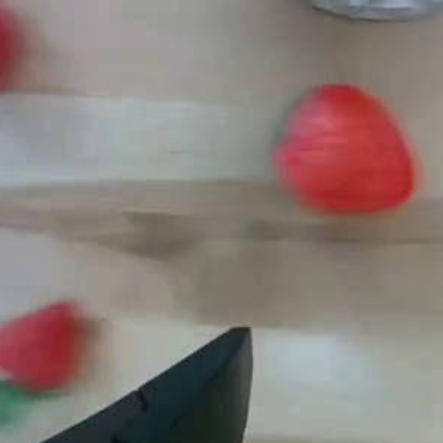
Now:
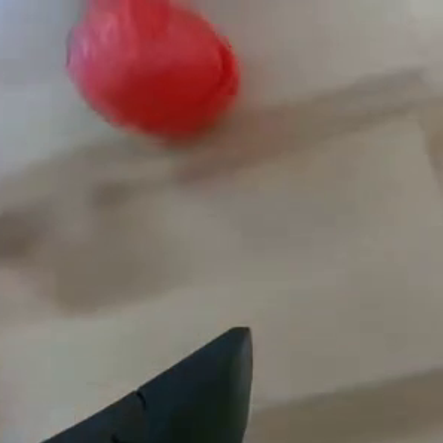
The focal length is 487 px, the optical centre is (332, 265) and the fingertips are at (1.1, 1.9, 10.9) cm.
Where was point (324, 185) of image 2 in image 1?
out of view
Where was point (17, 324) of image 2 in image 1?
[149, 314]
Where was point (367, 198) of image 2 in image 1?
out of view
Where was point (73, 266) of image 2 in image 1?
[211, 281]
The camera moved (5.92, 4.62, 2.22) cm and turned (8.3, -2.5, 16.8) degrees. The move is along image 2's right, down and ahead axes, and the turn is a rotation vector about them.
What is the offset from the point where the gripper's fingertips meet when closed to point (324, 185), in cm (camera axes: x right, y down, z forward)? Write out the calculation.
Same point in image 1: out of view, so can't triangulate
Depth ≈ 16.5 cm
Right of the camera = (x - centre x) × depth / focal length = (324 - 332) × 16.5 / 487 = -0.3 cm
Down from the camera = (y - centre y) × depth / focal length = (185 - 265) × 16.5 / 487 = -2.7 cm
From the fingertips = (right, down, depth) - fingertips = (-0.3, -2.7, 16.5) - (1.1, 1.9, 10.9) = (-1.4, -4.6, 5.6) cm
Would the fingertips close on that exact spot? no
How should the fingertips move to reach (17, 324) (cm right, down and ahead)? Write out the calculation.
Same point in image 1: (149, 314)
Lens distortion: small
Corrected for the turn = (149, 314) rotated by (-8.3, 2.5, -16.8) degrees = (200, 434)
Disparity in x = 200 - 17 = 183 px
Pixels from centre = 200 - 332 = -132 px
Depth = (focal length × move right - pixels from centre × move ahead) / disparity = (487 × 5.92 - (-132) × 2.22) / 183 = (2883.04 - (-293.04)) / 183 = 3176.08 / 183 = 17.4 cm
Right of the camera ≈ -11.5 cm
Down from the camera ≈ 2.1 cm
From the fingertips = (right, down, depth) - fingertips = (-11.5, 2.1, 17.4) - (1.1, 1.9, 10.9) = (-12.6, 0.2, 6.5) cm
Would the fingertips close on that exact spot? no
